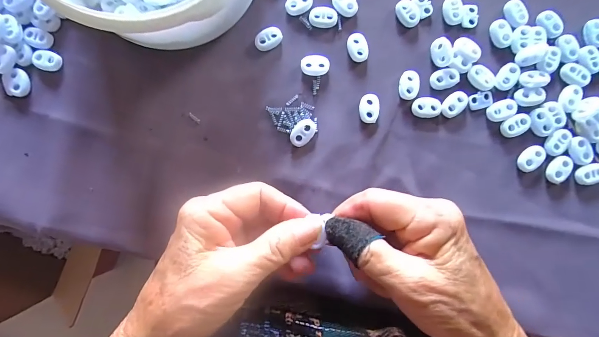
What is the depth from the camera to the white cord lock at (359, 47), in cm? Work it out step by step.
Edges: (357, 32), (357, 62)
Actual size across the line of sight ≈ 2.4 cm
Apparent size = 62 - 32 = 30 px
Focal length ≈ 320 px
Distance = focal length × actual size / apparent size = 320 × 2.4 / 30 = 25.6 cm
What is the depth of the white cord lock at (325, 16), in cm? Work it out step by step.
Edges: (308, 17), (338, 17)
Actual size across the line of sight ≈ 2.4 cm
Apparent size = 338 - 308 = 30 px
Distance = focal length × actual size / apparent size = 320 × 2.4 / 30 = 25.6 cm
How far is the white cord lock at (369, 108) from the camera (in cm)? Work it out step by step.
Edges: (369, 93), (369, 123)
Actual size across the line of sight ≈ 2.4 cm
Apparent size = 123 - 93 = 30 px
Distance = focal length × actual size / apparent size = 320 × 2.4 / 30 = 25.6 cm
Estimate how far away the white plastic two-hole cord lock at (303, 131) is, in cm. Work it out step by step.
Edges: (311, 119), (293, 144)
Actual size across the line of sight ≈ 2.5 cm
Apparent size = √((311 - 293)² + (144 - 119)²) = 31 px
Distance = focal length × actual size / apparent size = 320 × 2.5 / 31 = 25.8 cm
